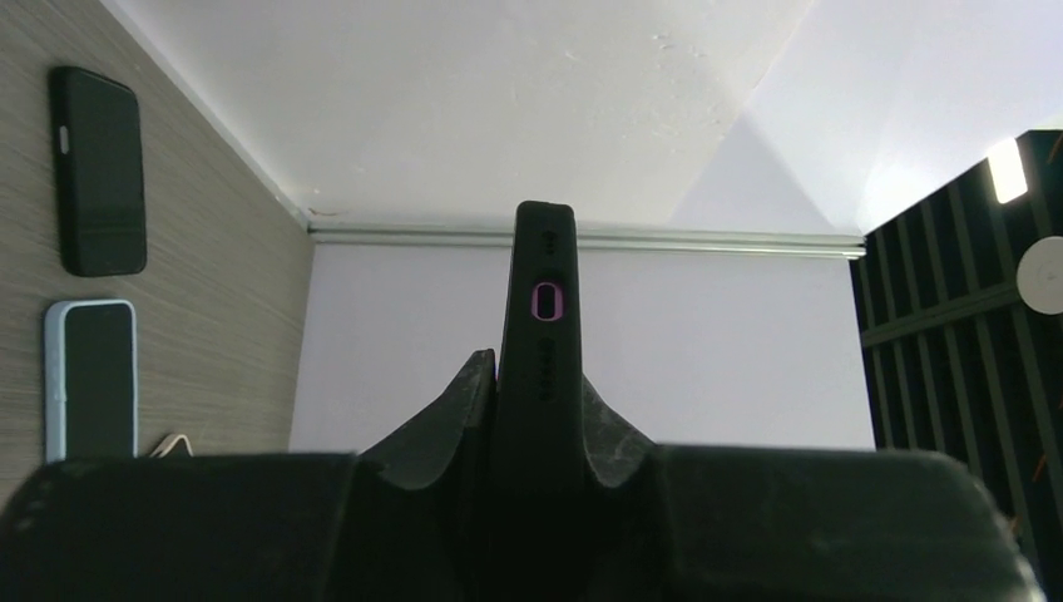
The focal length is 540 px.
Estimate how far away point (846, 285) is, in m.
0.948
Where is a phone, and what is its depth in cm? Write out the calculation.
Location: (94, 103)
Endpoints: (92, 73), (106, 275)
Size in pixels = √((106 − 92)² + (275 − 73)²) = 202 px
True size ≈ 15.0 cm
Distance from the camera = focal length × true size / size in pixels = 540 × 15.0 / 202 = 40.1 cm
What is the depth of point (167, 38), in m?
0.487
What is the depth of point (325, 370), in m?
0.866
